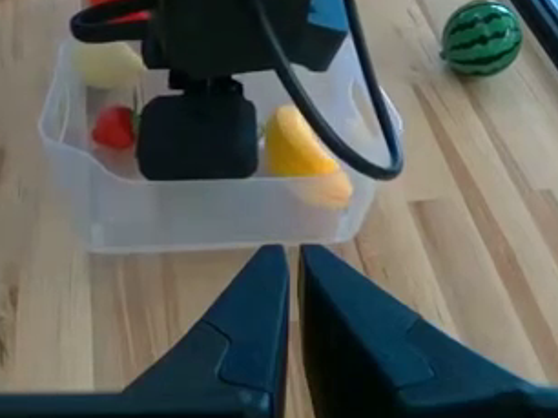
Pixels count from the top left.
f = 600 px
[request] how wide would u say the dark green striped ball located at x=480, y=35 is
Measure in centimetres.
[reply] About 5.9 centimetres across.
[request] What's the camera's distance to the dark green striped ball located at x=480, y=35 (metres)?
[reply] Roughly 0.476 metres from the viewpoint.
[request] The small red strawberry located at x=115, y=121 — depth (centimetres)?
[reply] 42.9 centimetres.
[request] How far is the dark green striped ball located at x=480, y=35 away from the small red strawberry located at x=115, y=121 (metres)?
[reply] I get 0.296 metres.
